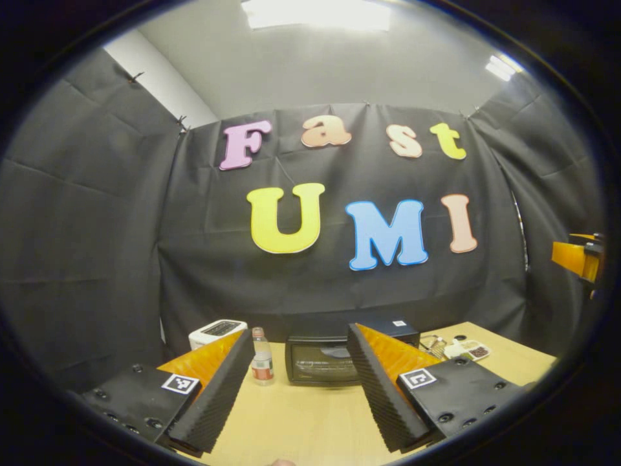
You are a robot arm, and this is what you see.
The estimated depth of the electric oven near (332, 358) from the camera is 46 cm.
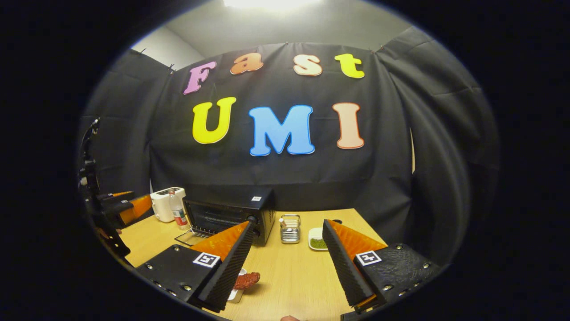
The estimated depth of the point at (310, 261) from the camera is 34 cm.
